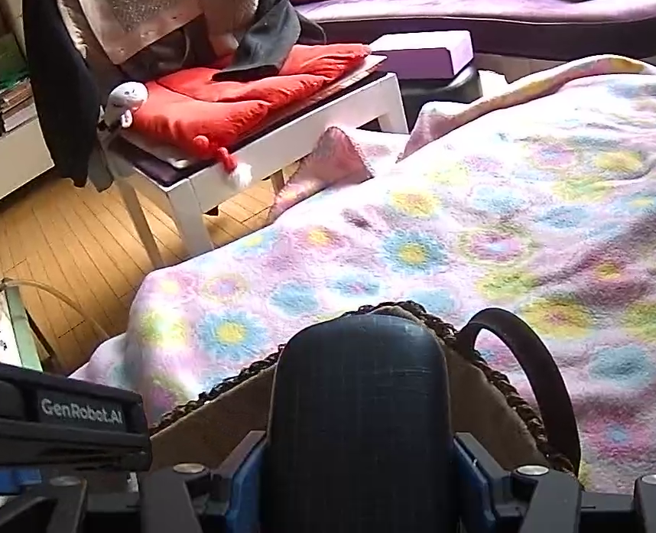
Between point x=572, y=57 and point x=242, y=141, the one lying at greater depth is point x=572, y=57.
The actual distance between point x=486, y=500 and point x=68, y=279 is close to 1.616 meters.
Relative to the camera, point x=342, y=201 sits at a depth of 0.646 meters.
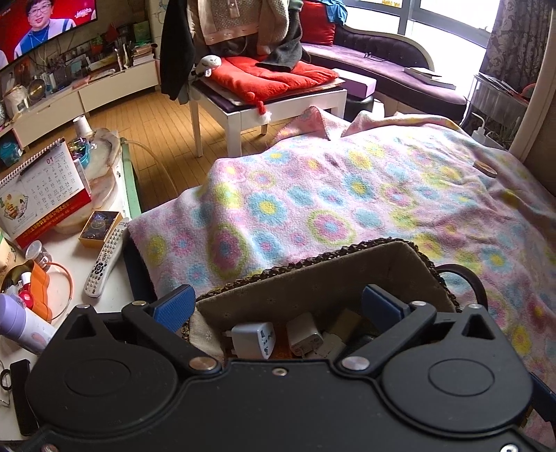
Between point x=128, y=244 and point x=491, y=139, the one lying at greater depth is point x=491, y=139.
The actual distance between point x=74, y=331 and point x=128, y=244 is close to 0.464 meters.
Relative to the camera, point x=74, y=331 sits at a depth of 0.067 meters.
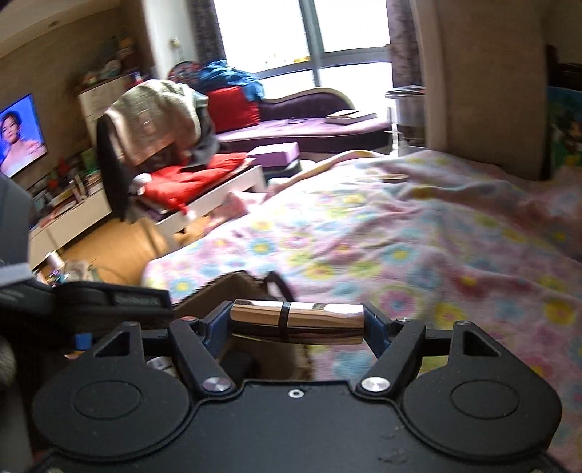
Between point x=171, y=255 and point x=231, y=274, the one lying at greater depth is point x=171, y=255.
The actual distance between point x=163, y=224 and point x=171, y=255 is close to 0.204 meters.
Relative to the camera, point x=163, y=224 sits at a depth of 0.758 meters.
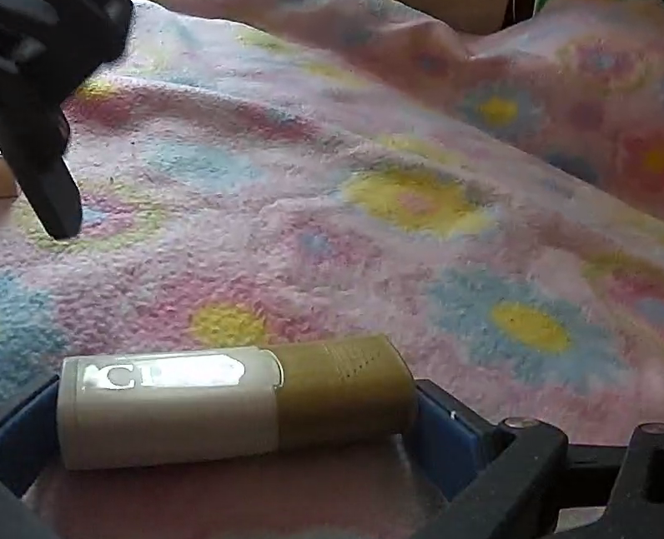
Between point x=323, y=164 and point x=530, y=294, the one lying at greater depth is point x=323, y=164.
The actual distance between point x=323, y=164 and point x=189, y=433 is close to 0.184 meters.
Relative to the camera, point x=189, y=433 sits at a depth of 0.116 meters.
